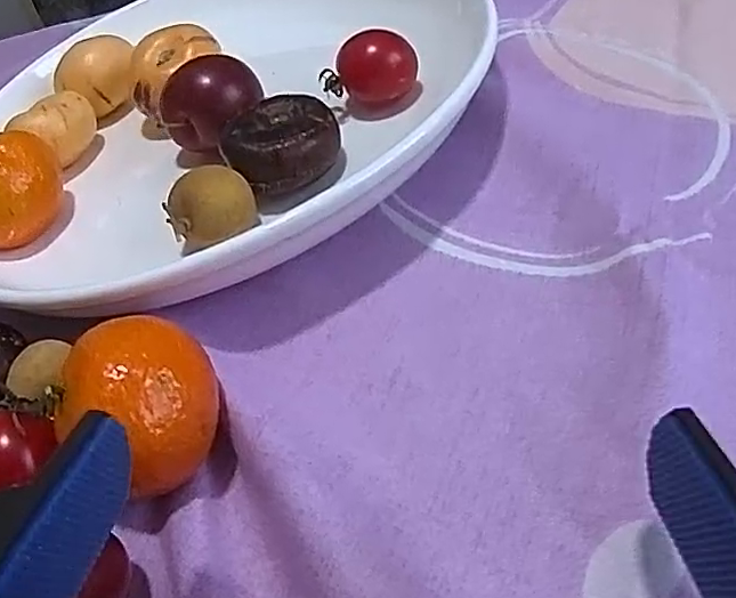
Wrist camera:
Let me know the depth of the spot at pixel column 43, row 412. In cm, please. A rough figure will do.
17 cm.

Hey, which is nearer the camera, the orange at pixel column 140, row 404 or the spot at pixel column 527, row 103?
It's the orange at pixel column 140, row 404.

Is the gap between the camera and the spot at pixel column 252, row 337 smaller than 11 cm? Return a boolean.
False

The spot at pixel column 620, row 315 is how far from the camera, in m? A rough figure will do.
About 0.18 m from the camera.

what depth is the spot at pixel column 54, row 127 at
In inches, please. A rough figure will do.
Close to 11 in.

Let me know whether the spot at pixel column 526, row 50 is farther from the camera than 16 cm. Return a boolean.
True

